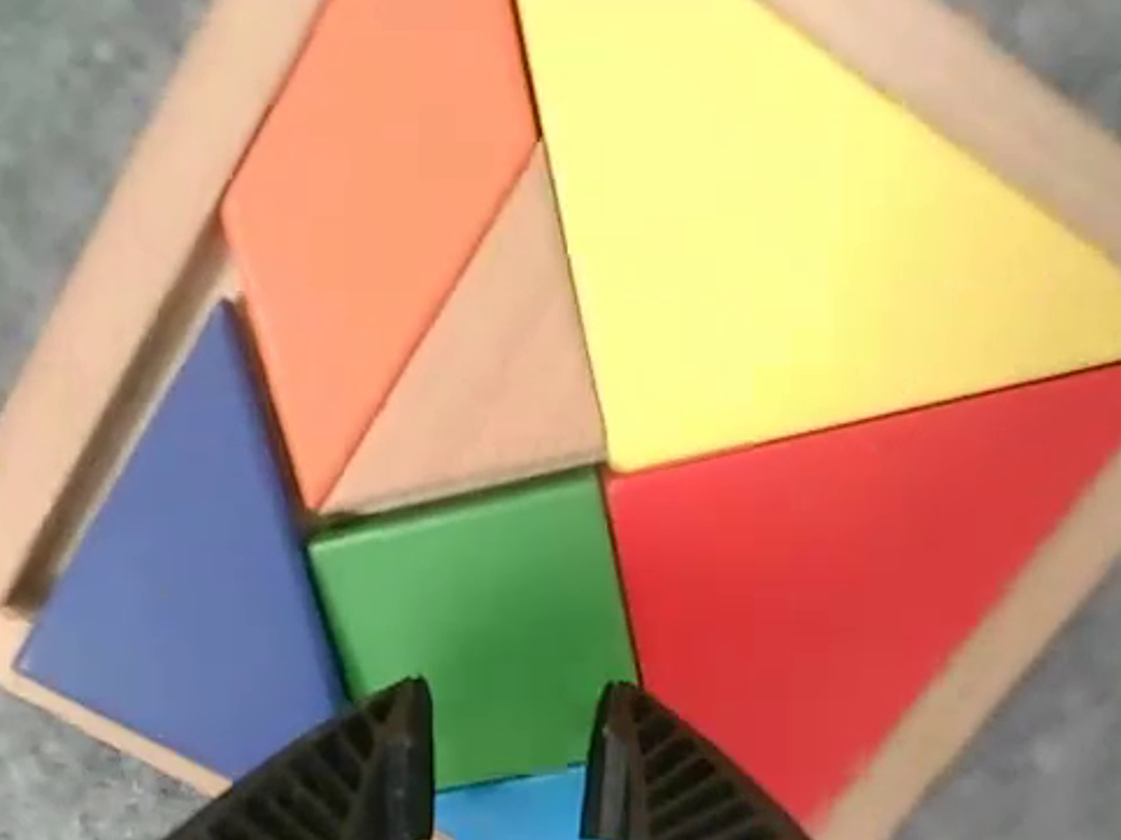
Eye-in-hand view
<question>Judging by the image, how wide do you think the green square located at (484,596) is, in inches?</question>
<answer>Approximately 1.4 in.</answer>
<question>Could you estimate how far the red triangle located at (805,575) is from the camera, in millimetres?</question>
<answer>Approximately 128 mm.</answer>
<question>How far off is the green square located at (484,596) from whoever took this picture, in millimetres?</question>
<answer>Approximately 128 mm.</answer>
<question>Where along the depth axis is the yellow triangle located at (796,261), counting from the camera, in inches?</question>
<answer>Approximately 4.6 in.</answer>
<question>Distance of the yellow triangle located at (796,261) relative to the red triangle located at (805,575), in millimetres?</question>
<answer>Approximately 37 mm.</answer>
